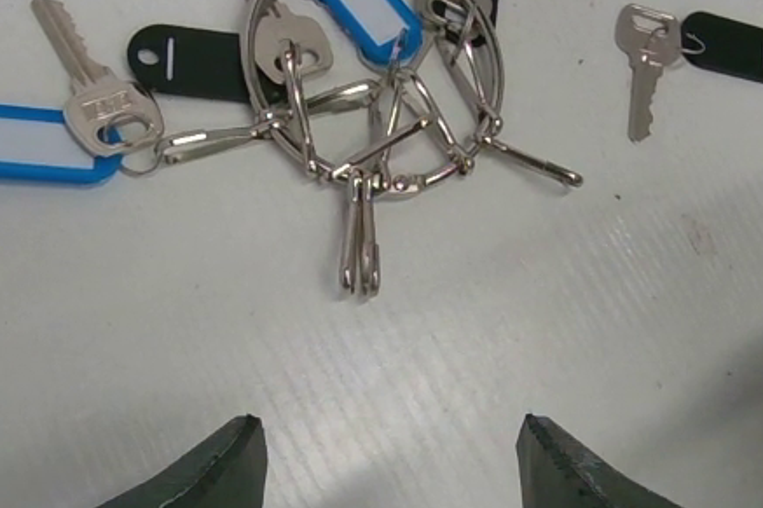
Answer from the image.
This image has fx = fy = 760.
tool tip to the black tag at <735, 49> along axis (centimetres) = 17.8
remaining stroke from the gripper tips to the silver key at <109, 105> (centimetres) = 10.5
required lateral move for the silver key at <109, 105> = left
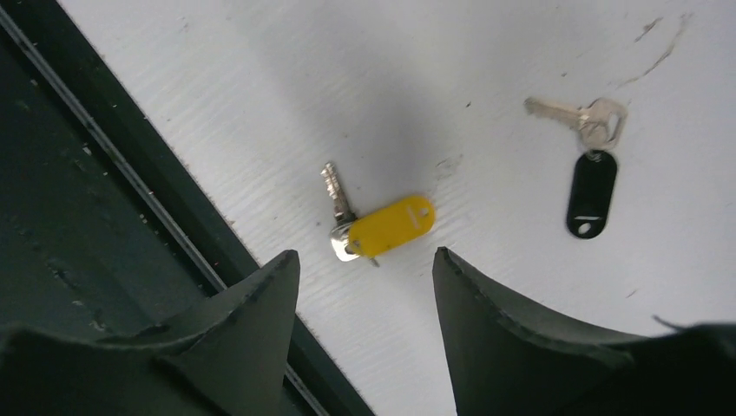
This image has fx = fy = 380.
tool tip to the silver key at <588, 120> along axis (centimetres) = 7.5
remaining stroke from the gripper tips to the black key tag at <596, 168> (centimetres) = 5.9
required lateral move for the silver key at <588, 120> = right
